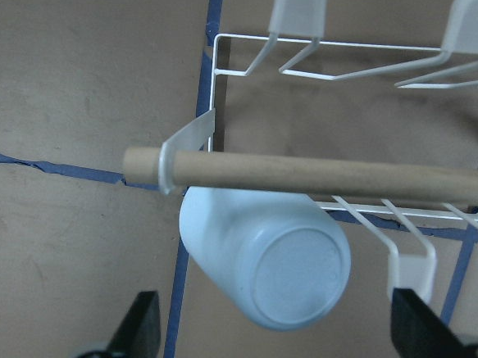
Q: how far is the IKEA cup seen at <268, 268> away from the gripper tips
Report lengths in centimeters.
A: 1.6
